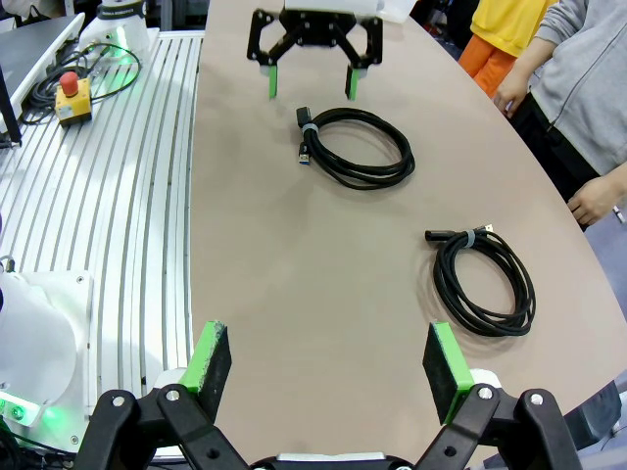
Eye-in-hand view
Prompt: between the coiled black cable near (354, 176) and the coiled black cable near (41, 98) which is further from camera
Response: coiled black cable near (41, 98)

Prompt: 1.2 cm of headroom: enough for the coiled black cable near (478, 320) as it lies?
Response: nope

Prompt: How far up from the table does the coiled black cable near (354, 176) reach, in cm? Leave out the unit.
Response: 1.9

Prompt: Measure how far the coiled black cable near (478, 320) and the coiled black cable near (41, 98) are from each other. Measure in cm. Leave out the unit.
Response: 92.1

